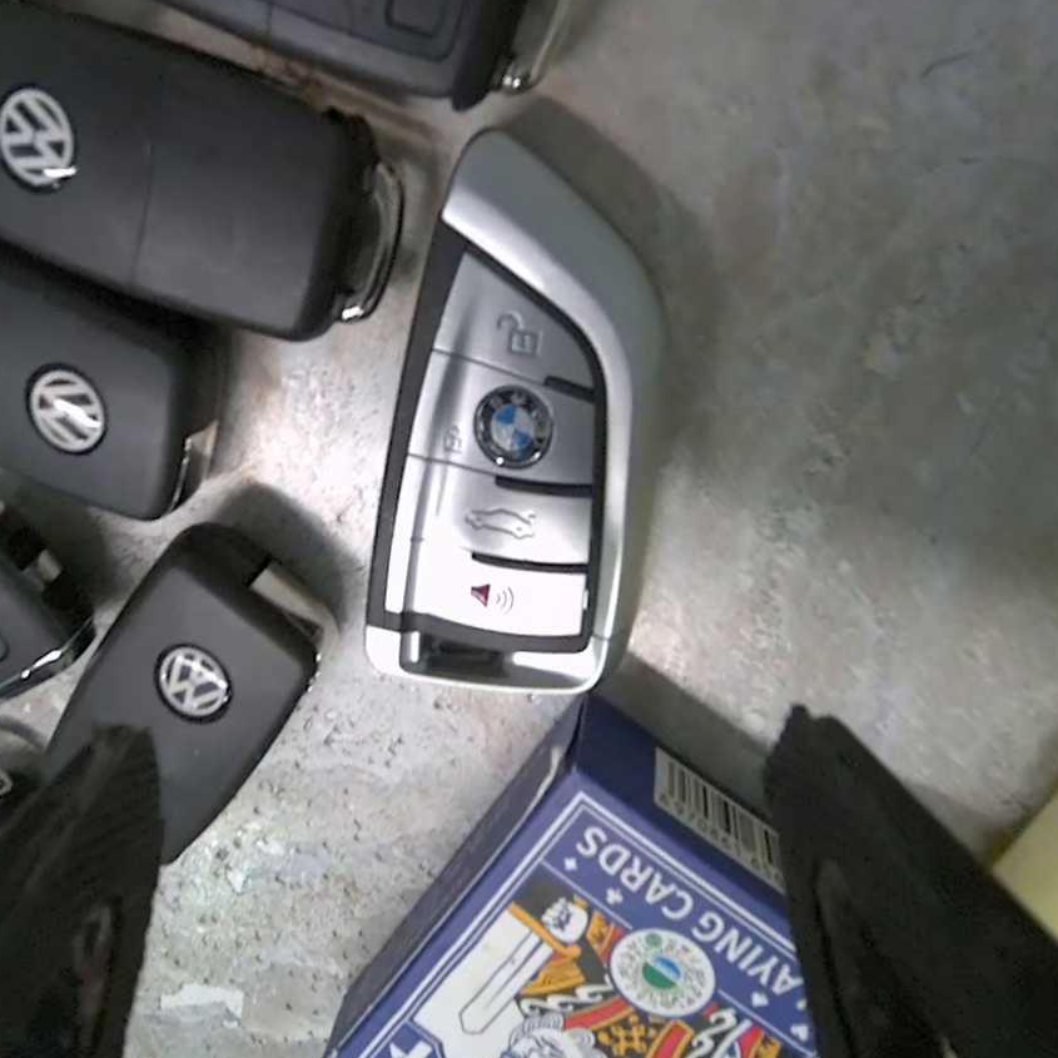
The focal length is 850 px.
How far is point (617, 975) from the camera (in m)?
0.129
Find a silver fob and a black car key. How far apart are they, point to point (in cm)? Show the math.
Silver fob: at (511, 527), depth ~ 12.3 cm
Black car key: at (69, 381), depth ~ 13.1 cm
Difference across the image ~ 7.1 cm
Depth difference = 13.1 - 12.3 = 0.8 cm
Total distance = sqrt(difference across the image**2 + depth difference**2) = sqrt(7.1**2 + 0.8**2) = 7.1 cm
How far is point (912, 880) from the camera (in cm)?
7.6
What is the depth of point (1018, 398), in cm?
11.8
